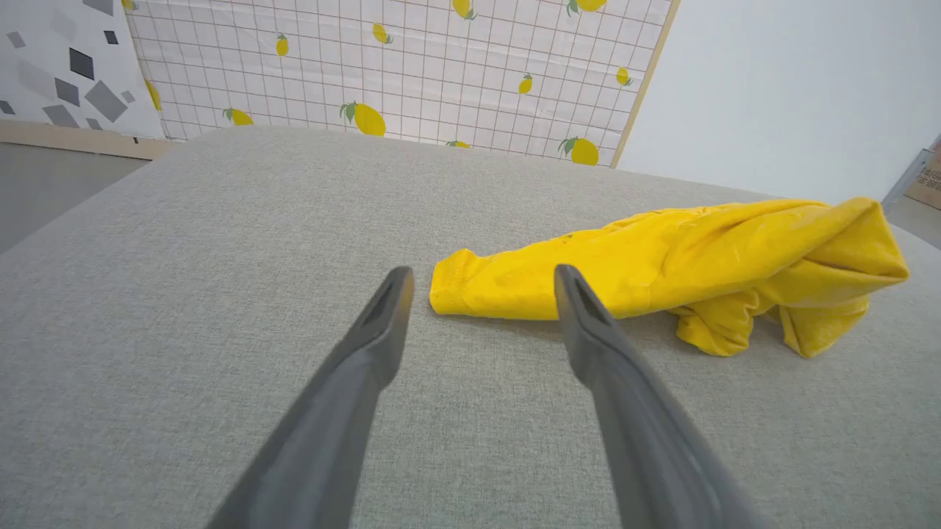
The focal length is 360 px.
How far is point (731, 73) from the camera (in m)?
1.007
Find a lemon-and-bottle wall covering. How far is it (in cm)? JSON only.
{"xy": [508, 76], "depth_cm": 86.4}
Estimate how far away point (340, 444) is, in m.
0.062
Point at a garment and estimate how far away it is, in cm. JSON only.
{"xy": [785, 261], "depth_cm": 18.9}
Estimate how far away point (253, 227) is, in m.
0.268
